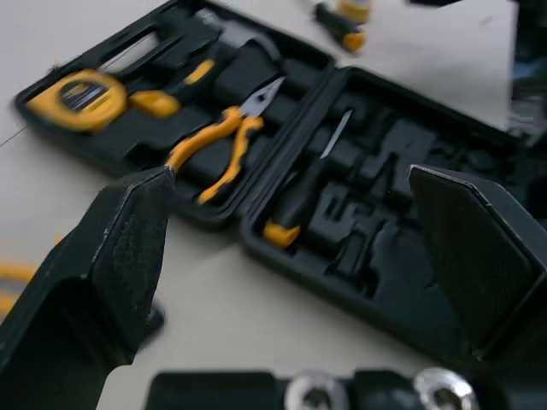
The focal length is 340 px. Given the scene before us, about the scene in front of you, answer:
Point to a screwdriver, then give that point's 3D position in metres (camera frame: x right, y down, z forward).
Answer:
(295, 205), at (0.015, 0.001, 0.244)

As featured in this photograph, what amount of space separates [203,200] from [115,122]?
0.330 feet

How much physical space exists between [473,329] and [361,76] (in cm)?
30.2

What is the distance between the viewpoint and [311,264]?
8.70 inches

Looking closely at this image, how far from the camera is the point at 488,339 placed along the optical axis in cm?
6.5

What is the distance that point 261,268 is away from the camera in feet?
0.76

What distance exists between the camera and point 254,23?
351 mm

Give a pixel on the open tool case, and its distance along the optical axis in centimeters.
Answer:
[367,273], 22.6 centimeters

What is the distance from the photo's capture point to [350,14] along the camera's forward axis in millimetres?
414

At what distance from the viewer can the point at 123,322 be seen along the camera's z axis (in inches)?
2.53

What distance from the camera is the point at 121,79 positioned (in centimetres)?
29.0

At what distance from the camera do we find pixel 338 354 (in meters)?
0.20

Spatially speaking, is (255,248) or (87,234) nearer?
(87,234)

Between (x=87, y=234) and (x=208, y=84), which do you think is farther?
(x=208, y=84)

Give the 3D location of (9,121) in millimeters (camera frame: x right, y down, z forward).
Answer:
(-216, -67, 270)

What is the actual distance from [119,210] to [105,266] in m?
0.01

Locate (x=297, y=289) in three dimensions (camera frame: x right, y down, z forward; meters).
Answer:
(0.015, 0.058, 0.225)

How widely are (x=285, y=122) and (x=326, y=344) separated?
0.18 meters

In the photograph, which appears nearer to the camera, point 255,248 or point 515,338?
point 515,338
